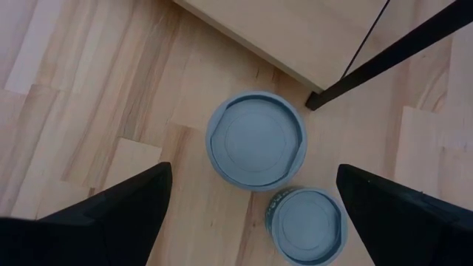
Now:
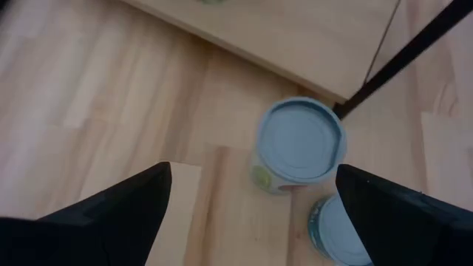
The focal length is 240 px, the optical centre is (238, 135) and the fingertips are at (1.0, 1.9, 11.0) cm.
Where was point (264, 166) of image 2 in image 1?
[215, 163]
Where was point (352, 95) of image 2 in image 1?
[329, 86]
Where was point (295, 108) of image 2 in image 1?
[257, 102]
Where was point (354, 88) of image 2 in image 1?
[332, 80]
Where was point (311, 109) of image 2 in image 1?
[275, 106]
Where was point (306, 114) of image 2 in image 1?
[268, 110]
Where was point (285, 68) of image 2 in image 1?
[259, 47]
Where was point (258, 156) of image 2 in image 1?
[211, 151]
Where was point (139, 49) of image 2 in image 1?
[95, 2]
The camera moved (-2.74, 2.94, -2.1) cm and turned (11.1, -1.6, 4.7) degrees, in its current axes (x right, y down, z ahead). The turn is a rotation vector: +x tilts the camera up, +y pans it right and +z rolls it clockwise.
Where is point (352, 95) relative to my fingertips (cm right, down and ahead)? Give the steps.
Match in image 1: (329, 86)
Lens distortion: small
Corrected for the turn = (329, 86) rotated by (-11.1, 1.6, -4.7) degrees = (332, 125)
Disparity in y = 125 - 95 = 30 px
Pixels from centre = 125 - 135 = -10 px
Depth = (focal length · move down - pixels from centre · move ahead) / disparity = (240 · 2.94 - (-10) · (-2.1)) / 30 = (705.6 - 21) / 30 = 684.6 / 30 = 22.8 cm
Right of the camera ≈ 11.0 cm
Down from the camera ≈ -3.8 cm
From the fingertips = (right, down, depth) - fingertips = (11.0, -3.8, 22.8) - (1.0, 1.9, 11.0) = (10.0, -5.7, 11.8) cm
If I closed now, would that point be between the fingertips? no
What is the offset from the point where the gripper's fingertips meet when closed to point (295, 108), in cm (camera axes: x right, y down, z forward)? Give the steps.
Match in image 1: (257, 102)
Lens distortion: small
Corrected for the turn = (257, 102) rotated by (-11.1, 1.6, -4.7) degrees = (263, 147)
Disparity in y = 147 - 108 = 39 px
Pixels from centre = 147 - 135 = 12 px
Depth = (focal length · move down - pixels from centre · move ahead) / disparity = (240 · 2.94 - 12 · (-2.1)) / 39 = (705.6 - (-25.2)) / 39 = 730.8 / 39 = 18.7 cm
Right of the camera = (x - centre x) · depth / focal length = (295 - 238) · 18.7 / 240 = 4.4 cm
Down from the camera = (y - centre y) · depth / focal length = (108 - 135) · 18.7 / 240 = -2.1 cm
From the fingertips = (right, down, depth) - fingertips = (4.4, -2.1, 18.7) - (1.0, 1.9, 11.0) = (3.4, -4.0, 7.7) cm
If I closed now, would that point be between the fingertips? no
